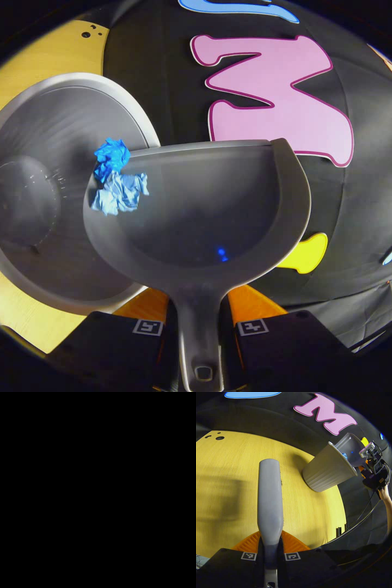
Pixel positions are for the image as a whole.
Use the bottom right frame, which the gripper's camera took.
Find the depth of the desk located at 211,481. 195 millimeters
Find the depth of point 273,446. 474 millimeters
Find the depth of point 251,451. 357 millimeters
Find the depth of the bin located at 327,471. 364 millimeters
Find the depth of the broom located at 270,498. 107 millimeters
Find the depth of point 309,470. 444 millimeters
